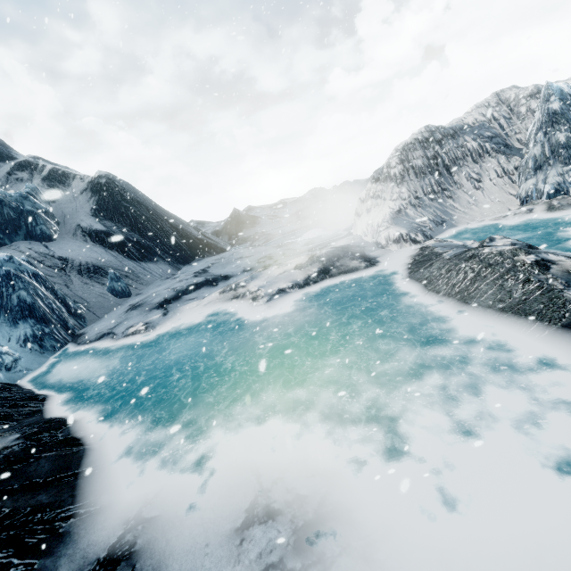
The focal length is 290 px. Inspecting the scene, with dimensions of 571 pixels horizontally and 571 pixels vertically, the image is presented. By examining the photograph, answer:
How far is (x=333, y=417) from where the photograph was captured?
17.8 ft

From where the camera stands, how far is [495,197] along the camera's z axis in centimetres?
1477

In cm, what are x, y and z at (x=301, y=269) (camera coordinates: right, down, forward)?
(74, -74, 1356)

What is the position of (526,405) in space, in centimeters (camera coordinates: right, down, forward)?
(379, 188, 448)

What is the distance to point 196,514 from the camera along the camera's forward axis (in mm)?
4207

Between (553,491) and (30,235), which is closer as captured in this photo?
(553,491)

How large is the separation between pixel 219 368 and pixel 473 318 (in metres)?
6.83

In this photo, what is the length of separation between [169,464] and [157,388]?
3.40 metres

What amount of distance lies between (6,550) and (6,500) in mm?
1240

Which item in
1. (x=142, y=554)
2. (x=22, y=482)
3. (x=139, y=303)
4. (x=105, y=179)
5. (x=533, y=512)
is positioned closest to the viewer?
(x=533, y=512)

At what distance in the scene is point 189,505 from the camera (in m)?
4.39

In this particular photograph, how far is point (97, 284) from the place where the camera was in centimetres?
1966

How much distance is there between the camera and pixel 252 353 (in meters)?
8.65

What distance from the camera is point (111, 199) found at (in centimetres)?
2594

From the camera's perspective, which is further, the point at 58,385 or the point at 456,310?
the point at 58,385

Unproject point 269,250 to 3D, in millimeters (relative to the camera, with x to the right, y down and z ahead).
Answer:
(-1207, -2723, 22062)

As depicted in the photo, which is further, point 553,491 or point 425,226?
point 425,226

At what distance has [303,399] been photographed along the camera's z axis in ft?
20.1

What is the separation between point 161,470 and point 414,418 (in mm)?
4695

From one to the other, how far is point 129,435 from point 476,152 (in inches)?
812

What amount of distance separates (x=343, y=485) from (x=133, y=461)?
14.1 ft

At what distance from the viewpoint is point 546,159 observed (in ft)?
45.1

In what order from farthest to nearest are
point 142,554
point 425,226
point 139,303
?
point 139,303
point 425,226
point 142,554
